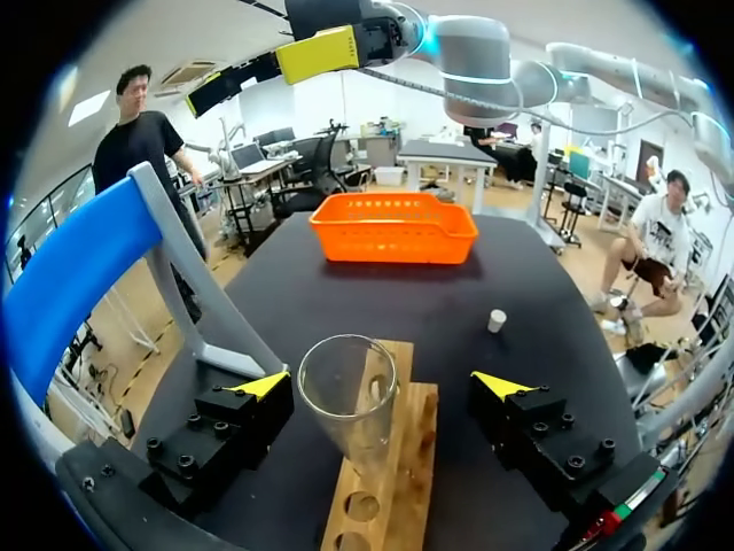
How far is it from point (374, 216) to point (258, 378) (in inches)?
15.79

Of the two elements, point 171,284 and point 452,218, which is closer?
point 171,284

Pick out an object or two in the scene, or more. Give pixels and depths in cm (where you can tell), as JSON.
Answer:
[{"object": "clear glass test tube", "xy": [346, 396]}, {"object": "wooden rack", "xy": [390, 460]}, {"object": "orange basket", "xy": [396, 225], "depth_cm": 38.3}, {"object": "stopper", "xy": [496, 320], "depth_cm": 28.9}]

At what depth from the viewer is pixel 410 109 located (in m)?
3.828

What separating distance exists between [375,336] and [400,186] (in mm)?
3460

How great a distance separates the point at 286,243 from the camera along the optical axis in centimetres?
52.8

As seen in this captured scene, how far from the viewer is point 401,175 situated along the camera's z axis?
11.174 ft

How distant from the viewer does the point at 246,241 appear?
2146 millimetres

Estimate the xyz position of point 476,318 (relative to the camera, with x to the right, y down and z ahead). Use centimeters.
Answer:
(14.0, 4.5, 32.8)

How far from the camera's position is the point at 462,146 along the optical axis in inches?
80.25

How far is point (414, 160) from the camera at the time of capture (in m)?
1.488

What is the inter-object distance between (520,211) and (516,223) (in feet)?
7.139

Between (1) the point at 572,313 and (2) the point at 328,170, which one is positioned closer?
(1) the point at 572,313

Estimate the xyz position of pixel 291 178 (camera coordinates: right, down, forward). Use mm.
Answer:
(-1094, -1371, 2722)

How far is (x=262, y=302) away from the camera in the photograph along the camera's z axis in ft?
1.234

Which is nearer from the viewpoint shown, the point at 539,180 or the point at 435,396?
the point at 435,396

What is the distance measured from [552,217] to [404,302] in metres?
3.203

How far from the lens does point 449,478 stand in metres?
0.170
